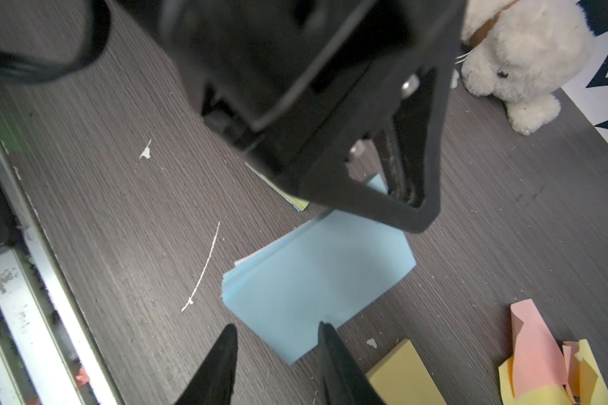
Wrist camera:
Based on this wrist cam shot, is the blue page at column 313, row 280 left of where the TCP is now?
no

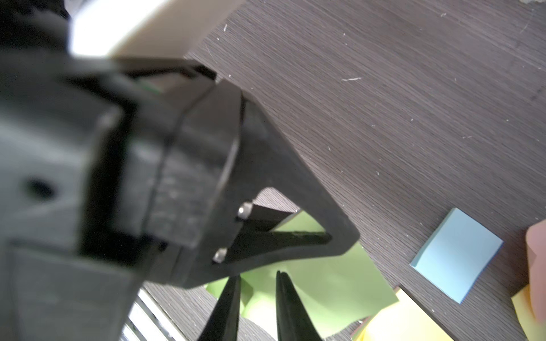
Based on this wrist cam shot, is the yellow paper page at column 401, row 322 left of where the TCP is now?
no

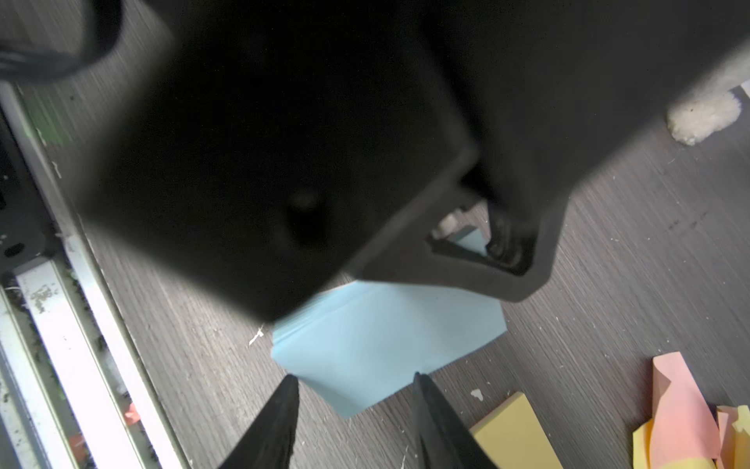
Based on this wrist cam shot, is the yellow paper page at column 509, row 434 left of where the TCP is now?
no

